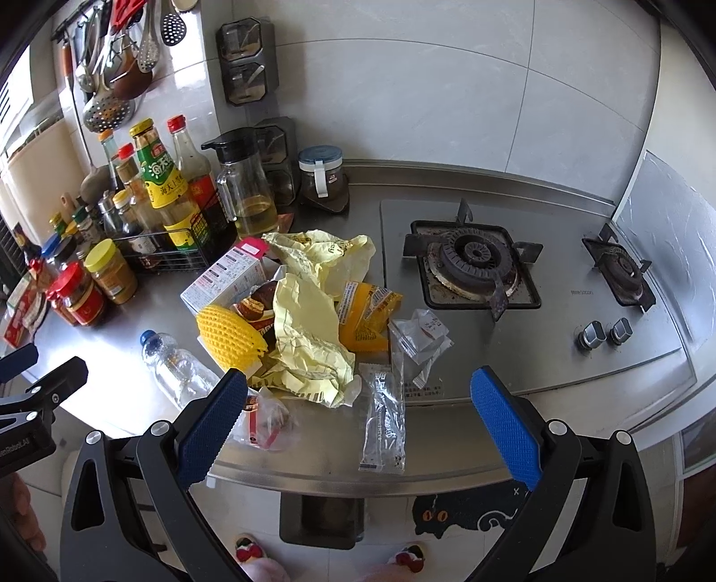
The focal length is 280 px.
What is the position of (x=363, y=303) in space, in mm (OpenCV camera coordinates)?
(7, 11, 323)

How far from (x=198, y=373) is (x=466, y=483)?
0.328 m

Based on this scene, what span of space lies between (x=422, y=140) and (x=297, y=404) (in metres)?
0.552

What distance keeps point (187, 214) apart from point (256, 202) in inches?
4.47

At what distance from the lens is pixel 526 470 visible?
0.060 m

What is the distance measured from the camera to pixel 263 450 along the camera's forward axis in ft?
0.825

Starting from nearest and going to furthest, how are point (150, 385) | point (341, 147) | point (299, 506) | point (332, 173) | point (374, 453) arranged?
point (374, 453), point (150, 385), point (332, 173), point (341, 147), point (299, 506)

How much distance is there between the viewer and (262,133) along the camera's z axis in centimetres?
41.0

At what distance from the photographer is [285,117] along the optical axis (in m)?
0.456

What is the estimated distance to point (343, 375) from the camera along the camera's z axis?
264 millimetres

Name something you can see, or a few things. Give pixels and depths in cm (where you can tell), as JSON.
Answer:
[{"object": "bin", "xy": [322, 519], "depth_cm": 60.8}, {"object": "orange packet", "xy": [367, 313], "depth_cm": 32.7}, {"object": "gas hob", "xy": [474, 268], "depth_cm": 36.9}, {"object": "long clear wrapper", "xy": [383, 421]}]

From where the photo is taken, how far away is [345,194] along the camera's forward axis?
0.533 metres

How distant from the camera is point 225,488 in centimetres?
80.4

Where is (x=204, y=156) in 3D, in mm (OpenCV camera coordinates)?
(-261, -236, 376)

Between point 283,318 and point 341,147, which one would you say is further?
point 341,147

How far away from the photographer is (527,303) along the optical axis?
1.167ft

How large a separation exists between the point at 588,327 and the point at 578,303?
75 millimetres

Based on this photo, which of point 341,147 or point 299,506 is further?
point 299,506
